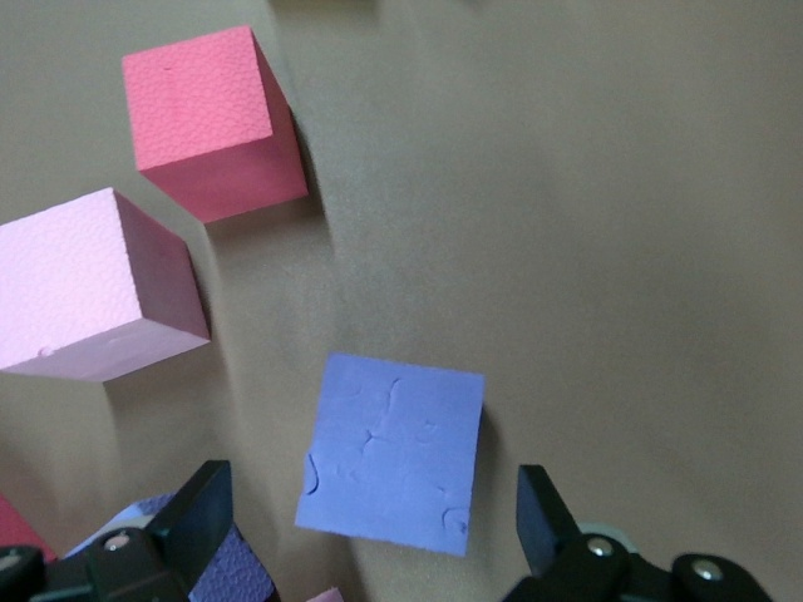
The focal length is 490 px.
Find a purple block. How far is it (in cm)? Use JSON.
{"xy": [389, 470], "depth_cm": 17.1}
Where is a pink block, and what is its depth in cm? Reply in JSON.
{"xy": [98, 294], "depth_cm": 18.8}
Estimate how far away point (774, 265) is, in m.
0.24
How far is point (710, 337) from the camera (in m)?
0.23
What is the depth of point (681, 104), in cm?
25.8
